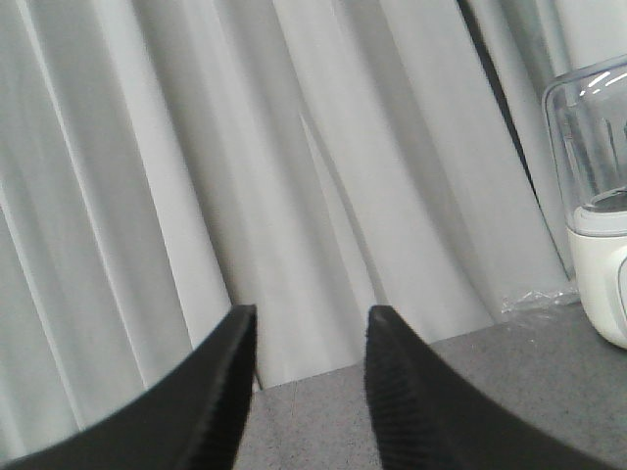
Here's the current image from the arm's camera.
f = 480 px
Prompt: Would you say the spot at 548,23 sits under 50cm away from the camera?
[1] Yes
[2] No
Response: 2

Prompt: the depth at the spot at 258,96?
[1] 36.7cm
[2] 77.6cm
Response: 2

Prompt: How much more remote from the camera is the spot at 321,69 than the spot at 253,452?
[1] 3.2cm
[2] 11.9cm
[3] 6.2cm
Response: 2

